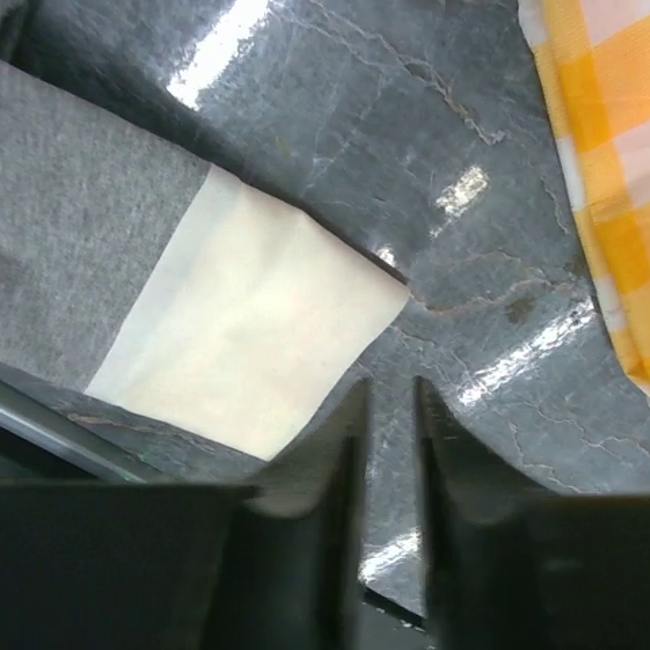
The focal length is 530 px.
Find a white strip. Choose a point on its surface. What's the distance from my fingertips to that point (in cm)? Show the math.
Where the fingertips would meet: at (390, 394), depth ~ 14.9 cm
White strip: at (255, 310), depth ~ 17.4 cm
Ahead = object depth - fingertip depth = 17.4 - 14.9 = 2.5 cm
Right of the fingertips ~ -4.5 cm
Down from the fingertips ~ -2.4 cm
Distance = sqrt(ahead**2 + right**2 + down**2) = sqrt(2.5**2 + (-4.5)**2 + (-2.4)**2) = 5.7 cm
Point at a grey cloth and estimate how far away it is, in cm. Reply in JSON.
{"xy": [73, 199], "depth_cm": 14.6}
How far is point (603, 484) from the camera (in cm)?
24.4
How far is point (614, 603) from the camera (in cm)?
3.1
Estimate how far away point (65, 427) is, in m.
0.21
